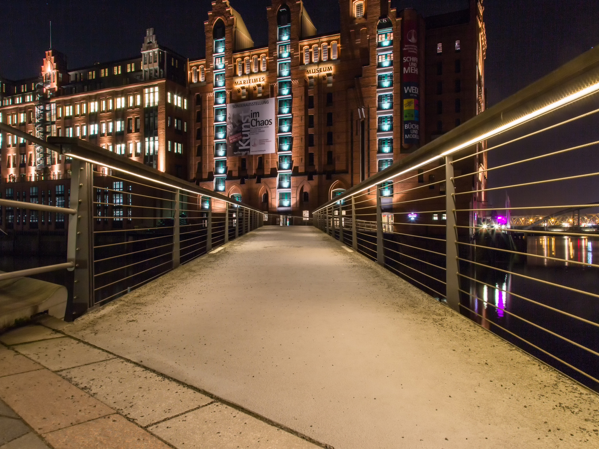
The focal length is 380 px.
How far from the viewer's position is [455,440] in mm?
1630

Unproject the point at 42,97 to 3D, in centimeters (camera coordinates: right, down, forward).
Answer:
(-3932, -1948, 5724)

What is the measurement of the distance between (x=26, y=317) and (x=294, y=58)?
51623 mm

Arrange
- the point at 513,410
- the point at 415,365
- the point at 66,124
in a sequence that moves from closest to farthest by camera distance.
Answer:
the point at 513,410 → the point at 415,365 → the point at 66,124

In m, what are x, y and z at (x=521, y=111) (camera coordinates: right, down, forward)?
(1.38, -0.71, 2.37)

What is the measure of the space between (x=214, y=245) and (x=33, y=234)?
5139cm

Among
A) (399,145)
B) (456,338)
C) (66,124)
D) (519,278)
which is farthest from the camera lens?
(66,124)

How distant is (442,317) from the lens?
10.7 ft

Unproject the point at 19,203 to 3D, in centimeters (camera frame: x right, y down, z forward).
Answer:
(-206, -15, 275)

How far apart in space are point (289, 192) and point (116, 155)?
45.5 m

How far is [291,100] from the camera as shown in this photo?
49.6 meters

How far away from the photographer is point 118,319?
3.20 metres

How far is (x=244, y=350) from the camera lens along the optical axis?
2.59 m

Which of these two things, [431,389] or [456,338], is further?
[456,338]

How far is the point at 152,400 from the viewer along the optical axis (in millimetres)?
1914

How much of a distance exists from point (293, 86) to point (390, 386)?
50.8m

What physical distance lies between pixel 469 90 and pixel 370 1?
16216mm

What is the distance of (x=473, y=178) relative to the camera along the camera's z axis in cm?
4828

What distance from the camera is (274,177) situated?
4959 cm

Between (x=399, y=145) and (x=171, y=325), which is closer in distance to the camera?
(x=171, y=325)

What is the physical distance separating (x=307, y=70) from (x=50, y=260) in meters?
39.0

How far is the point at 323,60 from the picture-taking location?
160 ft

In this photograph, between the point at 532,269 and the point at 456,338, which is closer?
the point at 456,338
